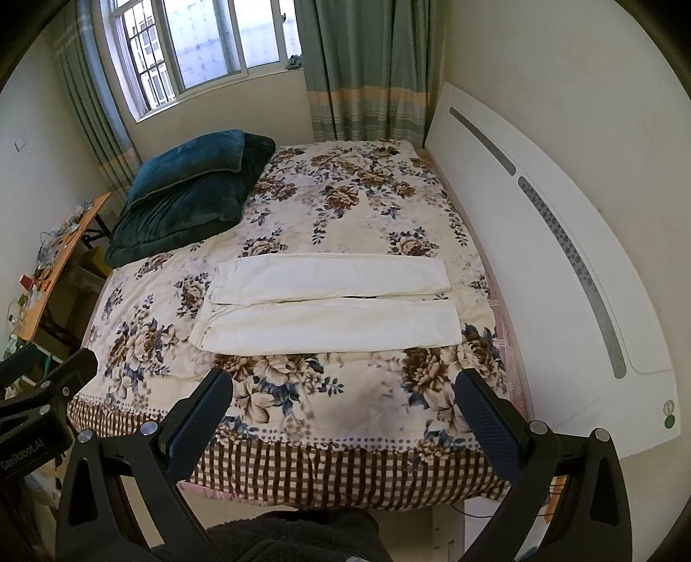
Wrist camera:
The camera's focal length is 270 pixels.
Operator: How far does the surface at (446, 457) sit from the surface at (551, 299)? Roughly is fine. Spell it out.
Robot: Fifty-three centimetres.
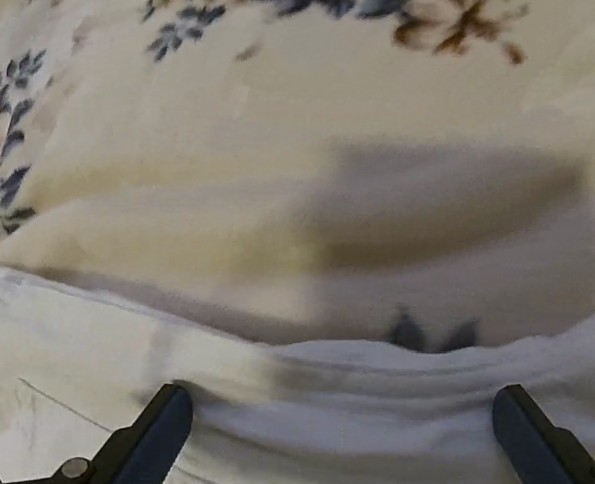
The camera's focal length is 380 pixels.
Operator: How far does the surface at (407, 74) sit from the surface at (468, 401)? Roughly is fine. Spell it out.
Robot: Fourteen centimetres.
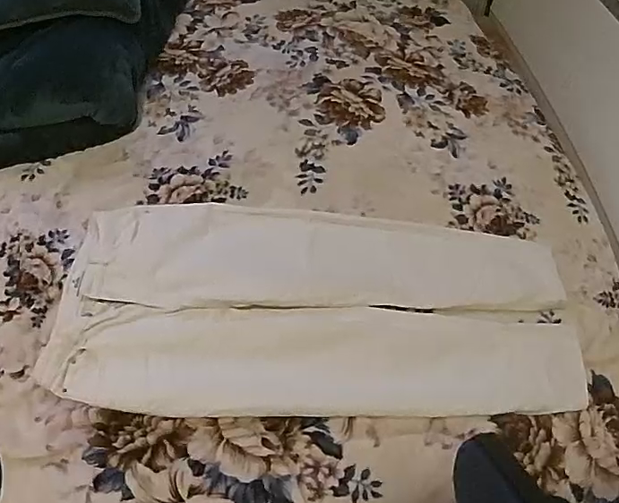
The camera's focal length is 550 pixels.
Operator: How far does the surface at (291, 69) sit from the surface at (11, 114)? Roughly is fine. Spell it out.
Robot: Sixty-four centimetres.
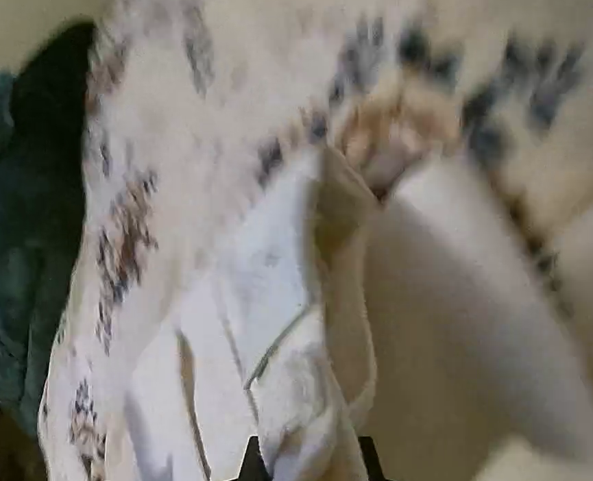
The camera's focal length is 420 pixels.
Operator: How far does the surface at (439, 59) sit from the surface at (423, 7)? Roughly is fine. Spell it out.
Robot: Four centimetres.
